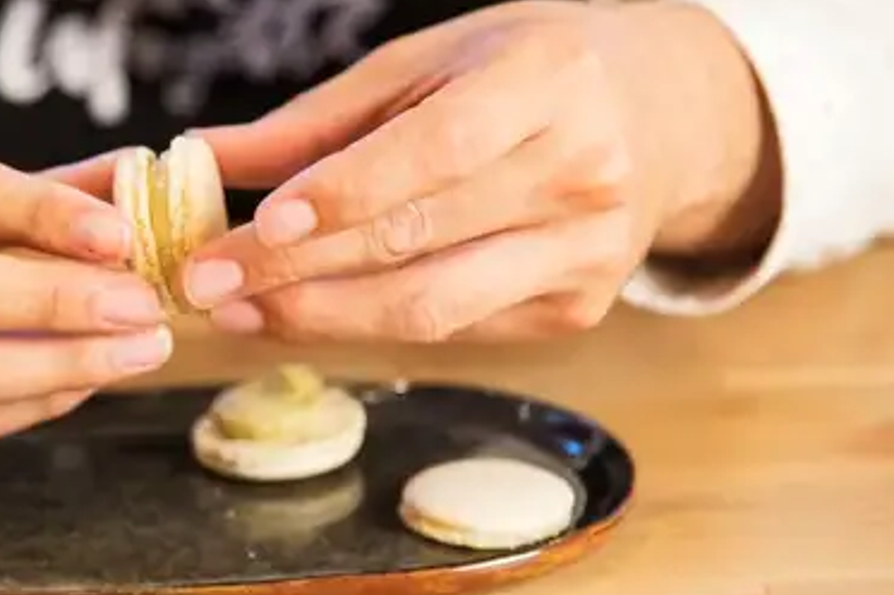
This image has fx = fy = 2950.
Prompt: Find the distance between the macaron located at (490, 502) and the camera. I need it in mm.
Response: It's about 752 millimeters away.

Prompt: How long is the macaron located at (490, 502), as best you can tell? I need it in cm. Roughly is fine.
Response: It's 5 centimeters long.

